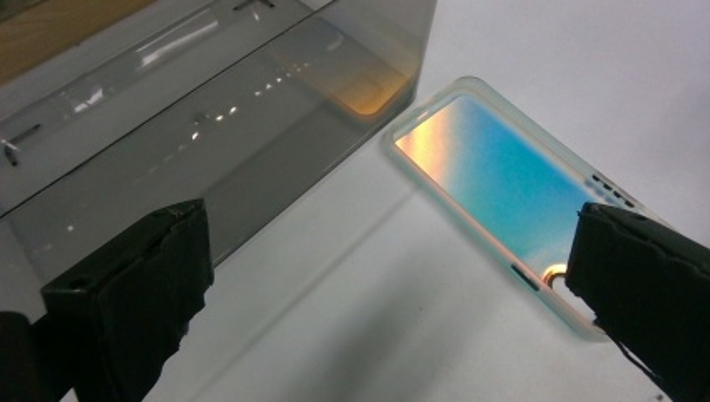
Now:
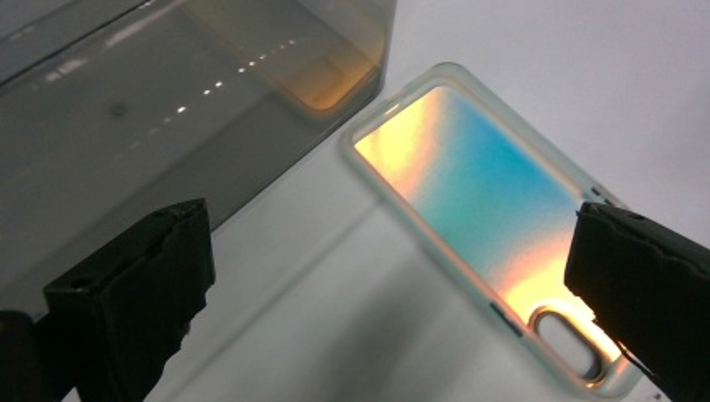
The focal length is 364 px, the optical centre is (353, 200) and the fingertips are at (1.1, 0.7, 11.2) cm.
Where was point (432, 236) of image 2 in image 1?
[463, 214]
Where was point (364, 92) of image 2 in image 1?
[400, 102]
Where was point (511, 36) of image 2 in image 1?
[520, 53]
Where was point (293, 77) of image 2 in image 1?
[342, 90]
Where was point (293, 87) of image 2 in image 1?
[342, 97]
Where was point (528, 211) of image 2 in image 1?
[540, 195]
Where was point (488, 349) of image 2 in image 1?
[510, 303]
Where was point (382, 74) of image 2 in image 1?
[415, 87]
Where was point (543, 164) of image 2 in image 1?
[550, 157]
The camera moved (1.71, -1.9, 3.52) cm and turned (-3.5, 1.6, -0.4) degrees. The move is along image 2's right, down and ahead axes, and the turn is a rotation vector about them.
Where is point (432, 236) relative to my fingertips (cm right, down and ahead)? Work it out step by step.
Same point in image 1: (463, 214)
Lens distortion: small
Corrected for the turn = (463, 214) rotated by (3.5, -1.6, 0.4) degrees = (452, 192)
Disparity in y = 192 - 236 = -44 px
Pixels from centre = 192 - 200 = -8 px
Depth = (focal length * move down - pixels from centre * move ahead) / disparity = (364 * (-1.9) - (-8) * 3.52) / (-44) = (-691.6 - (-28.16)) / (-44) = -663.44 / (-44) = 15.1 cm
Right of the camera = (x - centre x) * depth / focal length = (432 - 353) * 15.1 / 364 = 3.3 cm
Down from the camera = (y - centre y) * depth / focal length = (236 - 200) * 15.1 / 364 = 1.5 cm
Offset = (right, down, depth) - fingertips = (3.3, 1.5, 15.1) - (1.1, 0.7, 11.2) = (2.2, 0.8, 3.9) cm
Between the fingers? no
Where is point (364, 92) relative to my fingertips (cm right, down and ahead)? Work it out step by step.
Same point in image 1: (400, 102)
Lens distortion: small
Corrected for the turn = (400, 102) rotated by (3.5, -1.6, 0.4) degrees = (391, 78)
Disparity in x = 391 - 364 = 27 px
Pixels from centre = 391 - 353 = 38 px
Depth = (focal length * move right - pixels from centre * move ahead) / disparity = (364 * 1.71 - 38 * 3.52) / 27 = (622.44 - 133.76) / 27 = 488.68 / 27 = 18.1 cm
Right of the camera = (x - centre x) * depth / focal length = (364 - 353) * 18.1 / 364 = 0.5 cm
Down from the camera = (y - centre y) * depth / focal length = (92 - 200) * 18.1 / 364 = -5.4 cm
Offset = (right, down, depth) - fingertips = (0.5, -5.4, 18.1) - (1.1, 0.7, 11.2) = (-0.6, -6.1, 6.9) cm
Between the fingers? no
